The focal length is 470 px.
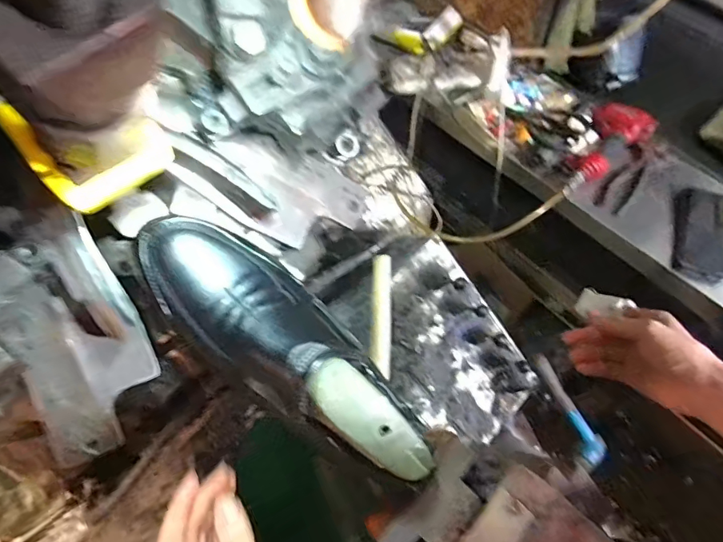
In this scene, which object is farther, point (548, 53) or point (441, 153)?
point (441, 153)

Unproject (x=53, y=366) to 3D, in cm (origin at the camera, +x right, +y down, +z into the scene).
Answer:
(-22.8, 7.2, 35.3)

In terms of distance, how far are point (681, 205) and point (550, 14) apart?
436mm

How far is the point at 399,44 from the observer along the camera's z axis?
1.01 meters

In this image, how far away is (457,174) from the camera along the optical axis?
62.22 inches

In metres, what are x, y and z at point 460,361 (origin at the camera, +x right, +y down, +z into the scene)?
(0.173, 0.160, 0.802)

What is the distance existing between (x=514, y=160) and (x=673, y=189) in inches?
11.38

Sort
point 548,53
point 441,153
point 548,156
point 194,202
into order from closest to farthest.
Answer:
point 194,202, point 548,156, point 548,53, point 441,153

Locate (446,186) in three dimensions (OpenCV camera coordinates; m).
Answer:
(0.293, -0.285, 1.603)

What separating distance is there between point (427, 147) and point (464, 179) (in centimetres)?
16.3

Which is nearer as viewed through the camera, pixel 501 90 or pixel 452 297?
pixel 452 297

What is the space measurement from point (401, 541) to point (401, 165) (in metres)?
0.82

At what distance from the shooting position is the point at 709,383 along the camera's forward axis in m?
0.43

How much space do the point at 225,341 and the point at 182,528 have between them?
0.431 feet

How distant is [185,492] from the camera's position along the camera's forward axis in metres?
0.34

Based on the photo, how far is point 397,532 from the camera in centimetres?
34.8

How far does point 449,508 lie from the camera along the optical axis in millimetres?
359

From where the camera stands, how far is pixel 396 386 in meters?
0.74

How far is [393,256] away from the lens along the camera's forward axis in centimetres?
80.9

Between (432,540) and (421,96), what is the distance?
0.83 meters

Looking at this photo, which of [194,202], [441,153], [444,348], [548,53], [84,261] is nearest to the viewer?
[84,261]

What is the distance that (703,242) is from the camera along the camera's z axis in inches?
30.46

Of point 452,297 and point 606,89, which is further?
point 606,89
